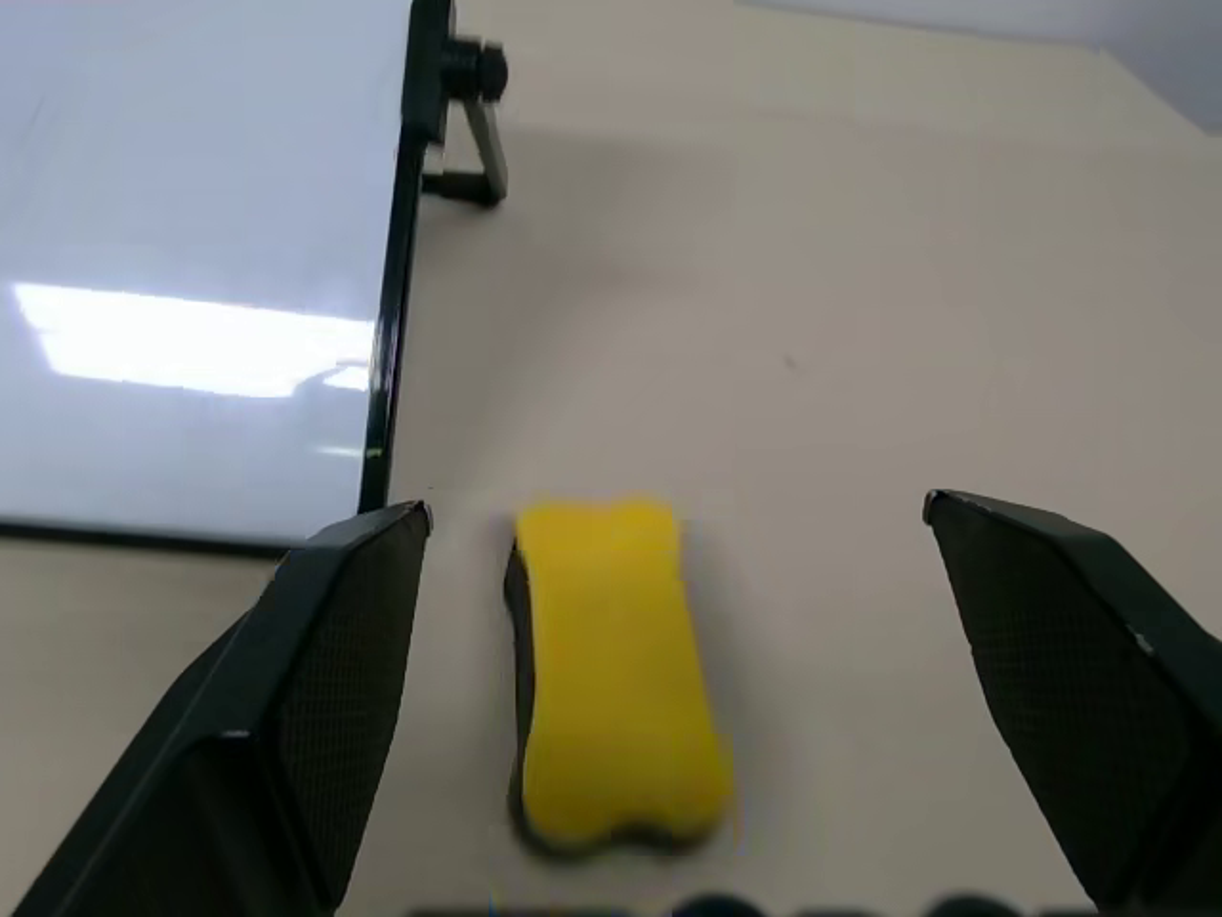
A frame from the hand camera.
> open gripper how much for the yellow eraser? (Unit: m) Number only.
0.037
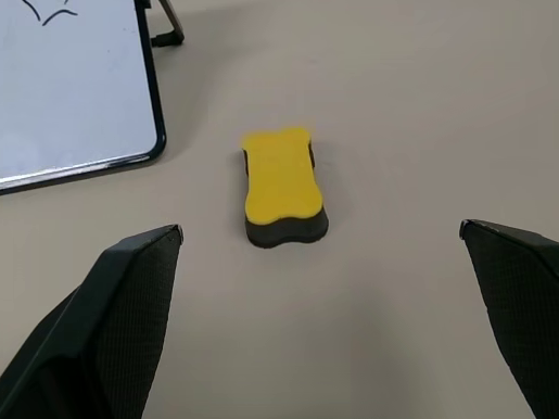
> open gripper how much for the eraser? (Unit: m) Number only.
0.031
